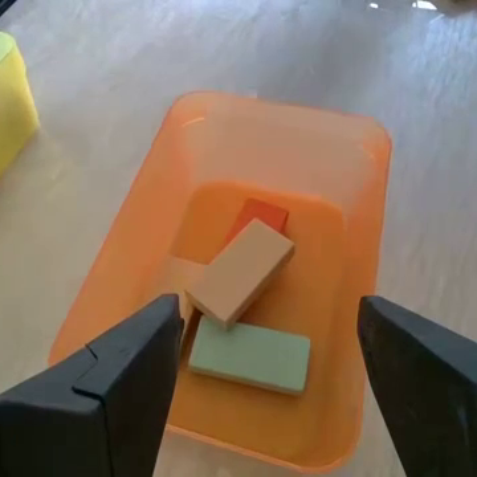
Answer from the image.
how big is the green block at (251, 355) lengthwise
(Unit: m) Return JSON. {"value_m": 0.059}
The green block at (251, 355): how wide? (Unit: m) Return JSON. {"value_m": 0.029}
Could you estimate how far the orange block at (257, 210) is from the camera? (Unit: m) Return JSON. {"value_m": 0.272}
